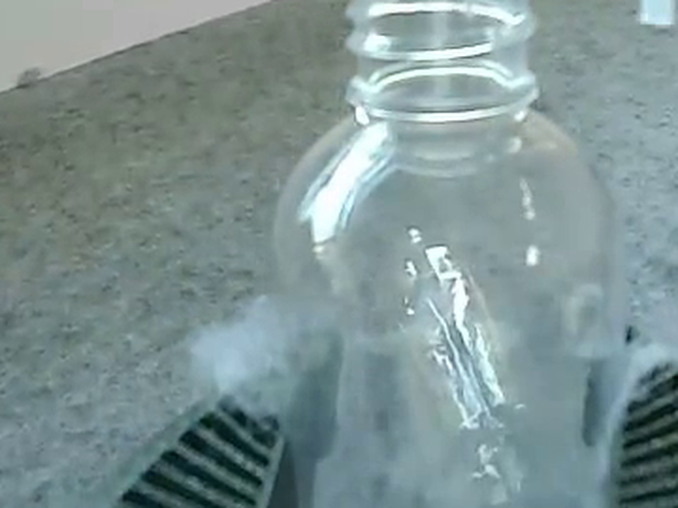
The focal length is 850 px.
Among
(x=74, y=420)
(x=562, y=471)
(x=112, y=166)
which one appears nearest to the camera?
(x=562, y=471)

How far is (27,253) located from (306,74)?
0.618 ft

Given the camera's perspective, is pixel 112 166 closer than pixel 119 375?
No

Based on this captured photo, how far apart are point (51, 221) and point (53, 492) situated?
0.146 m

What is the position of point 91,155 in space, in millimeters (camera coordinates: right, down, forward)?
(-119, -48, 417)

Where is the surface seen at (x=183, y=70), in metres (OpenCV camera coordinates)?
(-0.088, -0.104, 0.484)

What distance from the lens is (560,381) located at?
0.109m

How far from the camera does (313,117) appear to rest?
434 mm

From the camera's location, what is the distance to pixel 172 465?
0.341 feet

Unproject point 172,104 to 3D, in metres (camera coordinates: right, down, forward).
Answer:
(-0.088, -0.080, 0.454)

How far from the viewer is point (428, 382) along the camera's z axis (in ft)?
0.361

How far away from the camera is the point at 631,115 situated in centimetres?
41.5

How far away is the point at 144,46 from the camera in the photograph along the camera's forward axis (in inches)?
20.22

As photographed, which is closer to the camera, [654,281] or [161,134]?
[654,281]

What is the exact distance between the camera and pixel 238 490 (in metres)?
0.104

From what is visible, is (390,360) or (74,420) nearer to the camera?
(390,360)

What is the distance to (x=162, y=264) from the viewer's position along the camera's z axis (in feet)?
1.135

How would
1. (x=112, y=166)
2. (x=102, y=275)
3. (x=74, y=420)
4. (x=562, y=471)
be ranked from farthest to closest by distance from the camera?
(x=112, y=166) > (x=102, y=275) > (x=74, y=420) > (x=562, y=471)

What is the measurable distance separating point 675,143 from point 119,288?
0.846 ft

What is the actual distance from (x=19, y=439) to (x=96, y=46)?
0.278m

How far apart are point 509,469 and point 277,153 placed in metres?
0.312

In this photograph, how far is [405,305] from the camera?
11.1cm

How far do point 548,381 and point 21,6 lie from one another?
418 millimetres
